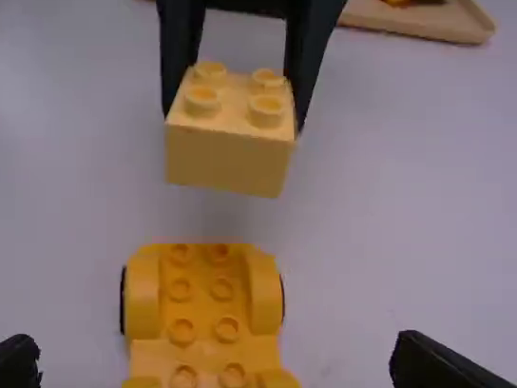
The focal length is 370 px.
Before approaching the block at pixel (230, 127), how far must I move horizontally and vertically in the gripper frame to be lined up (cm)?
0.3 cm to the right and 5.3 cm up
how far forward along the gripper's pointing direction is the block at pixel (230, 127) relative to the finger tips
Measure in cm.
1.9 cm
